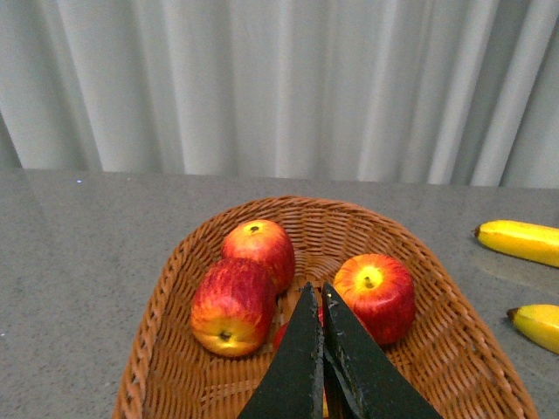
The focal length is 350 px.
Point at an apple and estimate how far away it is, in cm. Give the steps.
Position in the image: (375, 292)
Opposite edges: (354, 257), (409, 328)
Span in the image = √((409 − 354)² + (328 − 257)²) = 90 px
Physical span ≈ 6.9 cm
Distance = focal length × physical span ÷ span in the image = 350 × 6.9 ÷ 90 = 26.8 cm
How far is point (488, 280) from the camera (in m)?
0.382
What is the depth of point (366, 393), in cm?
6.1
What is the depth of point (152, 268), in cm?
38.9
